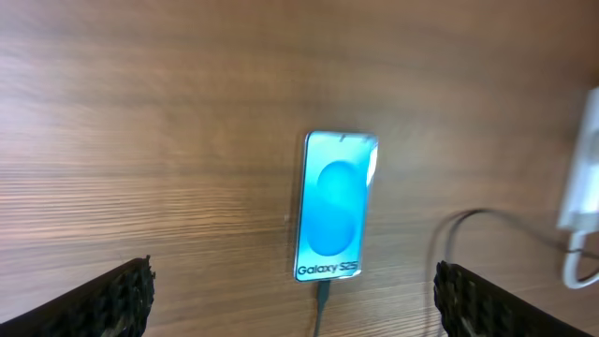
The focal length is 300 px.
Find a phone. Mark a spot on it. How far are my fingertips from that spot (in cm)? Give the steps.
Where the fingertips would meet: at (296, 276), depth ≈ 9.5 cm
Phone: at (340, 153), depth ≈ 28.2 cm
Ahead = object depth - fingertip depth = 28.2 - 9.5 = 18.7 cm
Right of the fingertips ≈ 3.8 cm
Down from the fingertips ≈ -4.8 cm
Total distance = √(ahead² + right² + down²) = √(18.7² + 3.8² + (-4.8)²) = 19.7 cm
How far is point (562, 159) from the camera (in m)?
0.41
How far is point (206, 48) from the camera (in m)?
0.23
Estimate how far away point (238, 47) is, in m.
0.24
